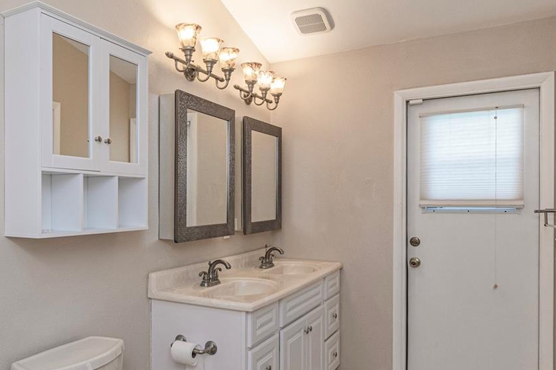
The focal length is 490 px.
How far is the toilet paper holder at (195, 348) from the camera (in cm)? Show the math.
Opposite edges: (172, 343), (216, 352)
Real size ≈ 20.3 cm
Size in pixels = √((216 − 172)² + (352 − 343)²) = 45 px
Depth = focal length × real size / size in pixels = 490 × 20.3 / 45 = 221.0 cm
